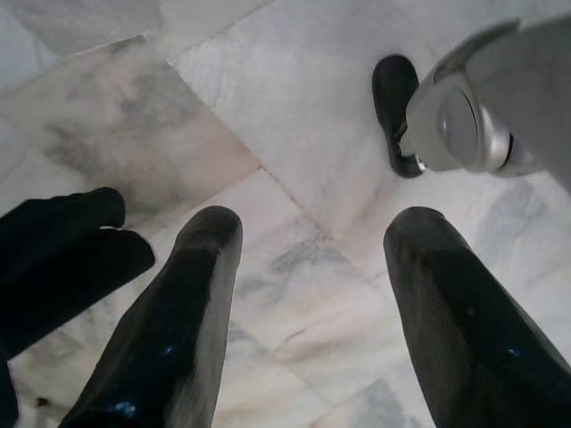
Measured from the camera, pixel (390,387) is 767 mm away.
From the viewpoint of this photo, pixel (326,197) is 630 mm away.
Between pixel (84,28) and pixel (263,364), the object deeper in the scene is pixel (263,364).
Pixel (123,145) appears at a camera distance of 633 mm.
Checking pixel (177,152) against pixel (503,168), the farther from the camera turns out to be pixel (177,152).
